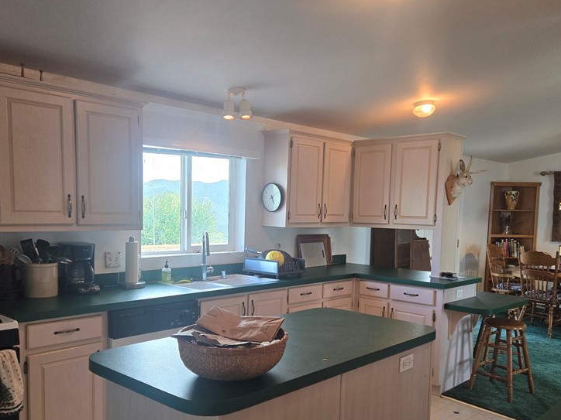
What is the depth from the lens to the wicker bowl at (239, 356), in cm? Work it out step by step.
Opposite edges: (178, 354), (286, 346)
Physical size across the view ≈ 37.0 cm
Apparent size = √((286 - 178)² + (354 - 346)²) = 108 px
Focal length ≈ 530 px
Distance = focal length · physical size / apparent size = 530 · 37.0 / 108 = 181.6 cm
